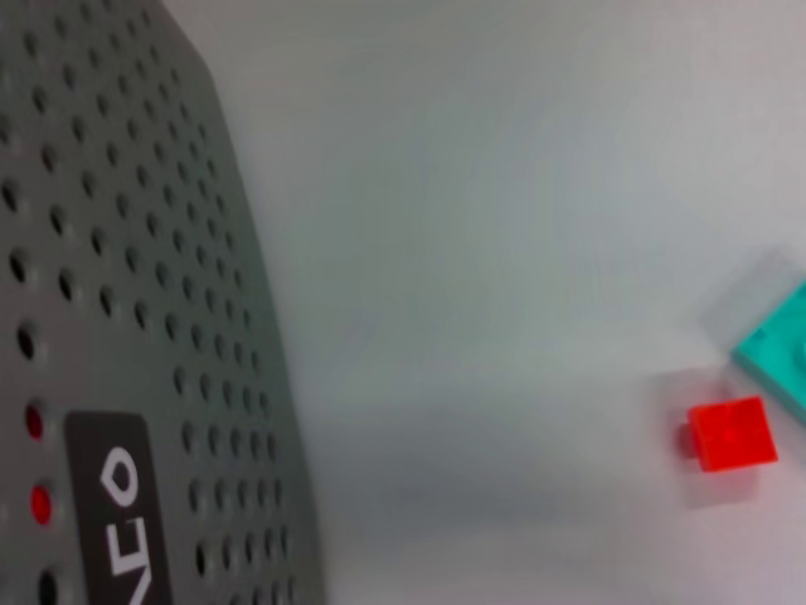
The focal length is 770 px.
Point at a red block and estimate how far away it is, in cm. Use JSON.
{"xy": [732, 434], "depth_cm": 18.1}
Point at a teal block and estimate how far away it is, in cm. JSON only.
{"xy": [771, 353], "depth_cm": 18.5}
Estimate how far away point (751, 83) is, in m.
0.21
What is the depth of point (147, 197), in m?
0.15
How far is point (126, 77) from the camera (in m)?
0.15
